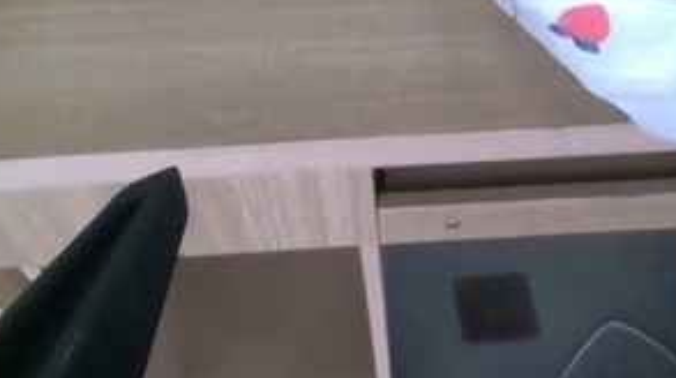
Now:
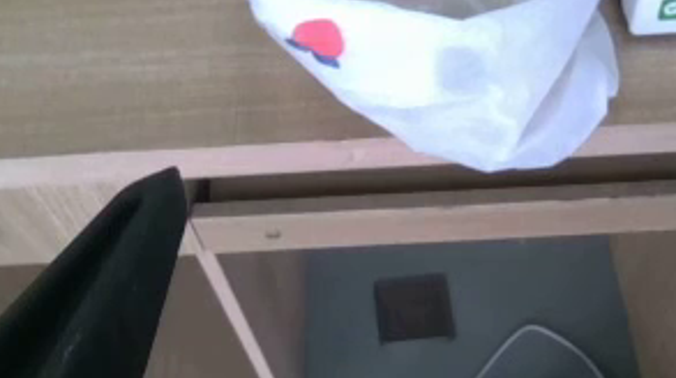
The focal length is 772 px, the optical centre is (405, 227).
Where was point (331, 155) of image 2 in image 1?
[549, 142]
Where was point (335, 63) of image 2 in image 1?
[595, 48]
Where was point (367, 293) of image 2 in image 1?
[449, 291]
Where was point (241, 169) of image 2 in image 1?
[458, 157]
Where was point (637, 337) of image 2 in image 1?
out of view
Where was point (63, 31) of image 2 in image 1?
[262, 21]
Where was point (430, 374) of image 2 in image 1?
[517, 371]
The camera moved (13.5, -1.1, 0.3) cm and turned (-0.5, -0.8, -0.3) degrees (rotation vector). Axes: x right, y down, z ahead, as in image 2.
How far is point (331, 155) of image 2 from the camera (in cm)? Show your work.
Match in image 1: (549, 142)
Lens distortion: small
Without the rotation = (549, 142) rotated by (0.5, 0.8, 0.3) degrees = (561, 136)
Parallax in x = 561 − 331 = 230 px
Pixels from centre = 561 − 405 = 156 px
Depth = (focal length × move right − pixels from centre × move ahead) / parallax = (772 × 13.5 − 156 × 0.3) / 230 = (10422 − 46.8) / 230 = 10375.2 / 230 = 45.1 cm
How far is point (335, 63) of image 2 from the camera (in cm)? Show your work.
Match in image 1: (595, 48)
Lens distortion: small
Without the rotation = (595, 48) rotated by (0.5, 0.8, 0.3) degrees = (608, 41)
Parallax in x = 608 − 335 = 273 px
Pixels from centre = 608 − 405 = 203 px
Depth = (focal length × move right − pixels from centre × move ahead) / parallax = (772 × 13.5 − 203 × 0.3) / 273 = (10422 − 60.9) / 273 = 10361.1 / 273 = 38.0 cm
